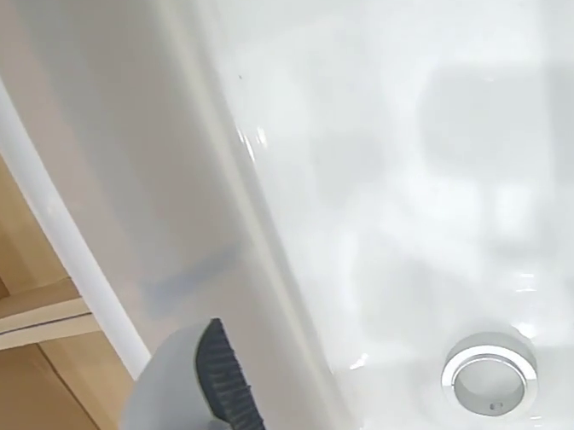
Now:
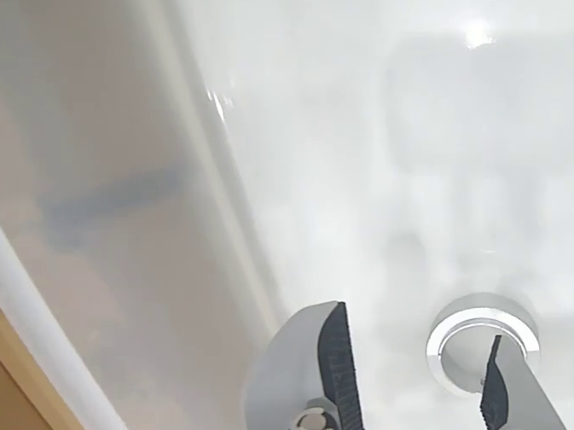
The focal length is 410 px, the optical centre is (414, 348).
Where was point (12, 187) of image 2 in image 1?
[127, 279]
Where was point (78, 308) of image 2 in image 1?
hidden
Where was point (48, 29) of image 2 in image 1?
[142, 157]
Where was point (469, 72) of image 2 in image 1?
[462, 158]
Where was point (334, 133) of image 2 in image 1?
[357, 209]
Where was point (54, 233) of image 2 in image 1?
[155, 309]
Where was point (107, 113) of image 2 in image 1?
[186, 212]
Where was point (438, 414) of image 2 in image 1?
out of view
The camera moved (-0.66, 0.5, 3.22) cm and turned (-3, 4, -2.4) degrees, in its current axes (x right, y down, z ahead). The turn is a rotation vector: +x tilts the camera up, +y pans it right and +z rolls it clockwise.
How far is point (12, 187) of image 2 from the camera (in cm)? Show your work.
Same point in image 1: (127, 279)
Lens distortion: too large to triangulate
Depth by eye ≈ 9.0 cm
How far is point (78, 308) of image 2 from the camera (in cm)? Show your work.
Same point in image 1: hidden, so can't triangulate
Depth by eye ≈ 10.5 cm
